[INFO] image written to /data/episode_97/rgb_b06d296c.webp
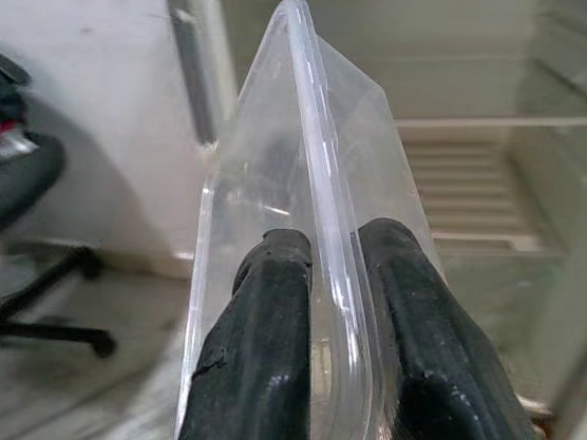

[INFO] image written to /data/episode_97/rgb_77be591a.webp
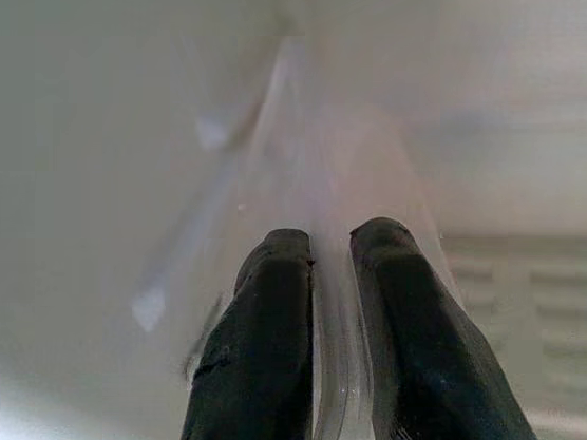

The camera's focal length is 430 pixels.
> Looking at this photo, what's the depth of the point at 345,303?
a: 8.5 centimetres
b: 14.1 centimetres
a
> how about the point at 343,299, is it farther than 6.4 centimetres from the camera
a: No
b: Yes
b
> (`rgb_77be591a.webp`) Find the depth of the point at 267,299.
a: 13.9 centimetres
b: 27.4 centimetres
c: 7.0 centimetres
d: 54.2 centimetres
c
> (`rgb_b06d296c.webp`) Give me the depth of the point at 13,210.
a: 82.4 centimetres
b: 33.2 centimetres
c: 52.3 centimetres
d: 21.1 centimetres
a
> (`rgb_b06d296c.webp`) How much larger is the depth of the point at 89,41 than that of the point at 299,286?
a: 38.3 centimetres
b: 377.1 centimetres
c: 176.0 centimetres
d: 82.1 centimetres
d
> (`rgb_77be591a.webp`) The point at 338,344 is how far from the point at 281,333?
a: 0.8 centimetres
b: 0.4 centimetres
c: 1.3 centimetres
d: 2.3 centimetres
d
